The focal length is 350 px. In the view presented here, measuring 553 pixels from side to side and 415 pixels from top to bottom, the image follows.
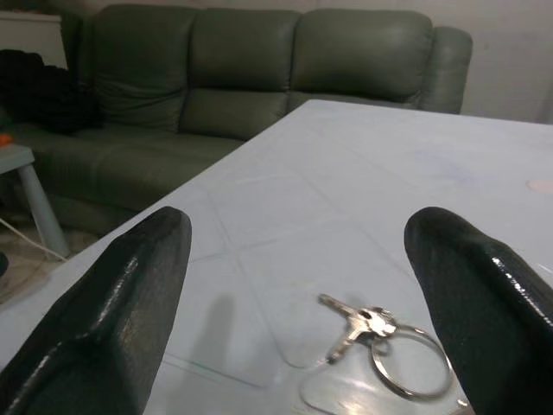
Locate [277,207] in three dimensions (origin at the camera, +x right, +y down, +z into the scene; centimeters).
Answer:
(0.2, 0.4, 34.0)

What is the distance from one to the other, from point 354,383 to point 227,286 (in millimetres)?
99

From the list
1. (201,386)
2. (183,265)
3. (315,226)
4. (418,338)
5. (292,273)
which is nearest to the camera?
(183,265)

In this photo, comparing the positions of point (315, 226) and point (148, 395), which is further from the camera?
point (315, 226)

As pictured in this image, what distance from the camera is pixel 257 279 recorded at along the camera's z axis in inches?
9.45

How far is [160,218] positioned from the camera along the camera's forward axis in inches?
3.53

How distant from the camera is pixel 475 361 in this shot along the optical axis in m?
0.072

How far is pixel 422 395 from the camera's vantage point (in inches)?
6.64

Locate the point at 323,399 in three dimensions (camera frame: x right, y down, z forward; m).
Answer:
(0.023, 0.093, 0.165)

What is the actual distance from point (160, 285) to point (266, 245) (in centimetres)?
20.5

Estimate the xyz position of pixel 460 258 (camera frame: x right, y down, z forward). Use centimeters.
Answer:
(4.0, 1.2, 7.5)

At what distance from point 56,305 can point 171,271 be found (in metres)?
0.026

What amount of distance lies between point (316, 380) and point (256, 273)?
8.9 cm

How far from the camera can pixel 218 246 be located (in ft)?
0.899

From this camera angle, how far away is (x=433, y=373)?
180 mm

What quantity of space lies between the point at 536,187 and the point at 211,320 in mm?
417

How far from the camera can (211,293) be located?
225 millimetres

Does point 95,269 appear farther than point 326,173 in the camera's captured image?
No

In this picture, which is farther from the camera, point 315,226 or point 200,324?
point 315,226

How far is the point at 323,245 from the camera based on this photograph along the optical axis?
0.284 metres

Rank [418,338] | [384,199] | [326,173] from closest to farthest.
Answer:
[418,338] → [384,199] → [326,173]

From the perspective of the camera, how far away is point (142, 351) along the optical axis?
0.067 m

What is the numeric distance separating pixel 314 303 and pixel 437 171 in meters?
0.309
